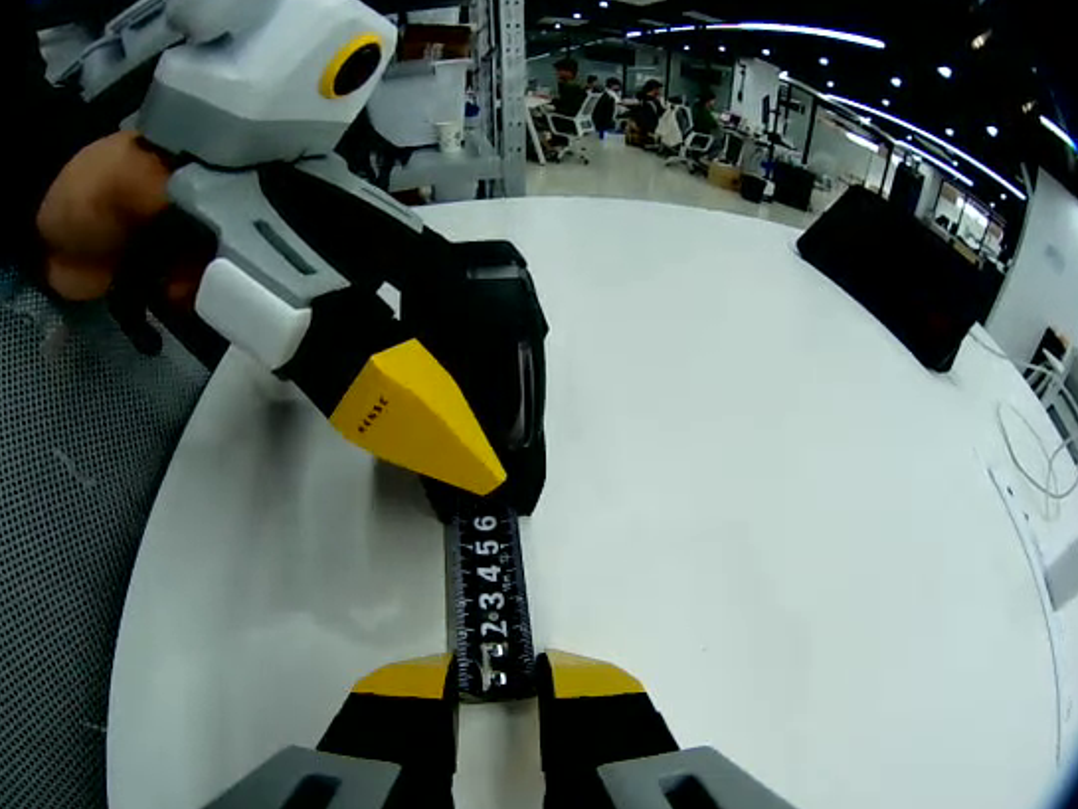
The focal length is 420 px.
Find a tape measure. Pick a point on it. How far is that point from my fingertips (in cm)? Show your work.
Where the fingertips would meet: pixel (498, 648), depth ≈ 12.5 cm
Tape measure: pixel (489, 624), depth ≈ 11.9 cm
Ahead = object depth − fingertip depth = 11.9 − 12.5 = -0.6 cm
Right of the fingertips ≈ -0.3 cm
Down from the fingertips ≈ -1.2 cm
Straight-line distance = √(ahead² + right² + down²) = √((-0.6)² + (-0.3)² + (-1.2)²) = 1.4 cm
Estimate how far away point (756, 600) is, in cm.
12.8
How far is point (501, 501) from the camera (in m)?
0.145
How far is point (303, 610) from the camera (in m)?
0.137
